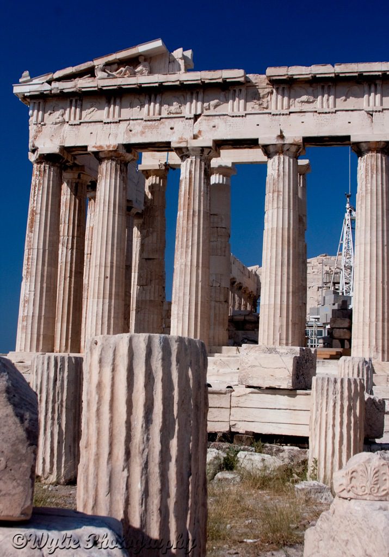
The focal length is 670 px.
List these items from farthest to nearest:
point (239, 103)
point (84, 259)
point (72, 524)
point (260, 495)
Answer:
point (84, 259)
point (239, 103)
point (260, 495)
point (72, 524)

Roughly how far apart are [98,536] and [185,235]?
17.1 meters

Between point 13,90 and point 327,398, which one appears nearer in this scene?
point 327,398

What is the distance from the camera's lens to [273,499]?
9.03 m

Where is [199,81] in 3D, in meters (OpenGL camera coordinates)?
(0.15, 6.18, -20.89)

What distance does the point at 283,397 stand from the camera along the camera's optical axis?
12.6 meters

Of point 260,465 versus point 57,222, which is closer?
point 260,465

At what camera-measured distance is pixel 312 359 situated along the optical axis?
1397 centimetres

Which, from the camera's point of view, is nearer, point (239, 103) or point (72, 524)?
point (72, 524)

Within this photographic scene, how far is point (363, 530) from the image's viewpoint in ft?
17.0

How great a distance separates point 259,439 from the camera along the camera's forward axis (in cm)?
1238

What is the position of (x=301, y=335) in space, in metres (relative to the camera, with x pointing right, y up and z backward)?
(3.22, -1.73, -20.12)

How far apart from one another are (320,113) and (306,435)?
11.5 m

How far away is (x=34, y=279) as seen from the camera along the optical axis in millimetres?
21828

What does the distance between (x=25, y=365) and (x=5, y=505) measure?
16091mm

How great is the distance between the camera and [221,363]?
19078 mm

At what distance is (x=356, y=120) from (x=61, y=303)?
11.8 m

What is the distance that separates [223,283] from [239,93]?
6826 mm

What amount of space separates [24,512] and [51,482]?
621 centimetres

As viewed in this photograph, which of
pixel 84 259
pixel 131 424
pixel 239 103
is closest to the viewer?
pixel 131 424

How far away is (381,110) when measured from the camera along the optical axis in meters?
19.9

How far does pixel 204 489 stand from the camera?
219 inches

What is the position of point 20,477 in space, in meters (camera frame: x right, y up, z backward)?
(-1.02, -1.16, -3.90)
